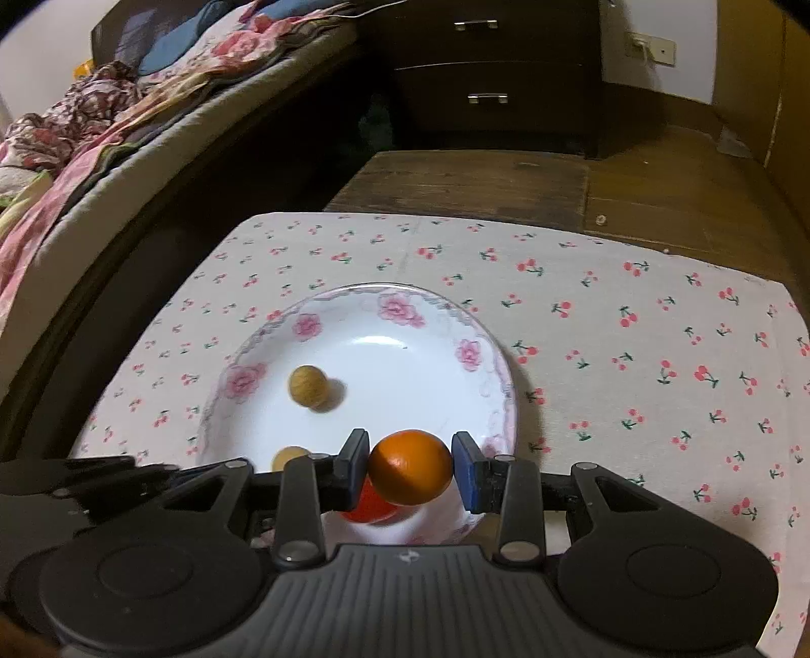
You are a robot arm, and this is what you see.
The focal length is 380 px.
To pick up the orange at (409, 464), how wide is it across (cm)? ~3.0cm
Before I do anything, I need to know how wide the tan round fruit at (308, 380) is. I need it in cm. ~2.4cm
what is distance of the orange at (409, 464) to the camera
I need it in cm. ~12.6cm
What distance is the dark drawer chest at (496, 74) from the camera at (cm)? ~68.8cm
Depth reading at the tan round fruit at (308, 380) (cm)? ~21.7cm
